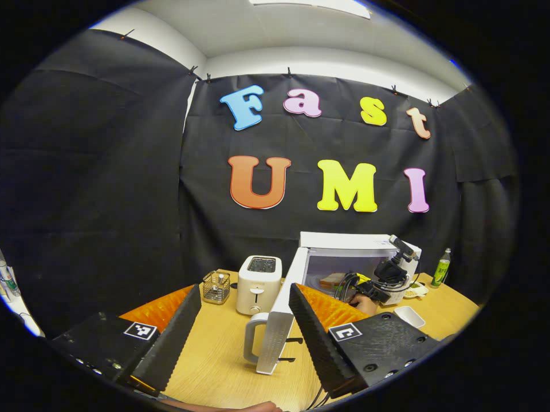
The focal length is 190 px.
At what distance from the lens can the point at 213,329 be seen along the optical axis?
0.34 meters

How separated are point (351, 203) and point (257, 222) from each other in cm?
48.5

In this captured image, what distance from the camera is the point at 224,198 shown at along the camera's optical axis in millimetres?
861

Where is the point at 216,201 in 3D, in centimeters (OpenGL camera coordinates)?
(-28.3, 2.4, -85.2)

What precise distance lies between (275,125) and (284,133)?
2.95 inches

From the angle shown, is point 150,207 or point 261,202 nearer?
point 150,207

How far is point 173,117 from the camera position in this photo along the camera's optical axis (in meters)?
0.74

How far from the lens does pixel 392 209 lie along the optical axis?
847mm

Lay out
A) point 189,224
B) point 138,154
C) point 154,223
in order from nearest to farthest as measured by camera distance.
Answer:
1. point 138,154
2. point 154,223
3. point 189,224

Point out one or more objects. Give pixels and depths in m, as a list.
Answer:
- swung-out door (279,326): 0.177 m

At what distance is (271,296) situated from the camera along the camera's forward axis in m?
0.43

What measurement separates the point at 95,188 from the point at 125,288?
0.50 meters

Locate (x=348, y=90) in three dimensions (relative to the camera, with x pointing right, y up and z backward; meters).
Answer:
(0.511, 0.846, -0.894)

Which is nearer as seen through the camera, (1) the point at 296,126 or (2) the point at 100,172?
(2) the point at 100,172

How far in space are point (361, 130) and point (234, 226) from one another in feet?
3.06

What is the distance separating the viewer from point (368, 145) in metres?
0.89

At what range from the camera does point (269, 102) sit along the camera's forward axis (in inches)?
36.05

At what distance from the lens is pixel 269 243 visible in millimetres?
861
